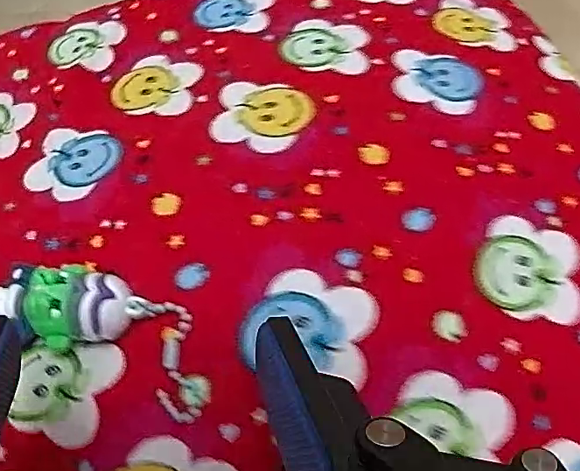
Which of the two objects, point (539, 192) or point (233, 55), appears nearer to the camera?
point (539, 192)

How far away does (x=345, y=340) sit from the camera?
0.487 ft

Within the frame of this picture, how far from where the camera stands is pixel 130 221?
173 mm

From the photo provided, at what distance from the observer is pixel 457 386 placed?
139 mm

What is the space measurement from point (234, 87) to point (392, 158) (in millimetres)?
69

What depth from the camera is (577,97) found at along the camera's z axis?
0.20m

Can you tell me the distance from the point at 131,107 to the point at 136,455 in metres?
0.13

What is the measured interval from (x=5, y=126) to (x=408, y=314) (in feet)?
0.57

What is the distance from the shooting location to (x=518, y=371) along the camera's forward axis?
14.1 centimetres

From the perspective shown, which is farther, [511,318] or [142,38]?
[142,38]

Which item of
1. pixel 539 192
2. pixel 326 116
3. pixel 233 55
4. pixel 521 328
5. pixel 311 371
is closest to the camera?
pixel 311 371

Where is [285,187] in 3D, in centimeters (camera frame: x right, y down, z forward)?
(-0.1, -1.6, 17.9)

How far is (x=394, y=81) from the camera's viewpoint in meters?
0.21

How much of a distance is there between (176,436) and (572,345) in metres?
0.12

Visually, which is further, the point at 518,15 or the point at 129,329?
the point at 518,15

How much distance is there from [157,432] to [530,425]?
0.331 feet

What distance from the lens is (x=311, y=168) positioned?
18.4cm

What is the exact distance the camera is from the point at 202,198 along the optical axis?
0.18m

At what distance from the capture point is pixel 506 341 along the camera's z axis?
14.6cm

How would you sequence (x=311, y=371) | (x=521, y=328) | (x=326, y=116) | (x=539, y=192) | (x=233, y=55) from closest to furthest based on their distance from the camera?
1. (x=311, y=371)
2. (x=521, y=328)
3. (x=539, y=192)
4. (x=326, y=116)
5. (x=233, y=55)

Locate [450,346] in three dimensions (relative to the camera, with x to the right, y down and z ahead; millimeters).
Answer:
(46, 31, 146)

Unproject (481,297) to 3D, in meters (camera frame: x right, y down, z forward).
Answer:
(0.058, 0.019, 0.154)

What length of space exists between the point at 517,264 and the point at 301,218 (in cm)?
7.1
